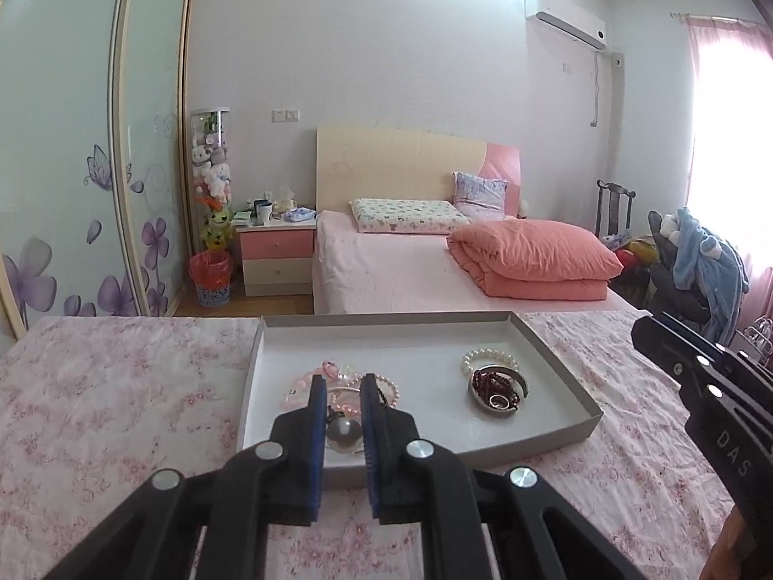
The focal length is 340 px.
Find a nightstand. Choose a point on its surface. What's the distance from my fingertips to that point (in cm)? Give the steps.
Where the fingertips would meet: at (343, 391), depth ≈ 13.1 cm
Nightstand: at (276, 250), depth ≈ 192.5 cm
Ahead = object depth - fingertip depth = 192.5 - 13.1 = 179.4 cm
Right of the fingertips ≈ -39.1 cm
Down from the fingertips ≈ -33.9 cm
Straight-line distance = √(ahead² + right² + down²) = √(179.4² + (-39.1)² + (-33.9)²) = 186.7 cm
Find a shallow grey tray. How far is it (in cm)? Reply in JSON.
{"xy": [416, 350], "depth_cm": 38.4}
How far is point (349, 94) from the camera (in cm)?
186.2
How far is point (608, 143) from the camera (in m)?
2.111
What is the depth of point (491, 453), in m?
0.222
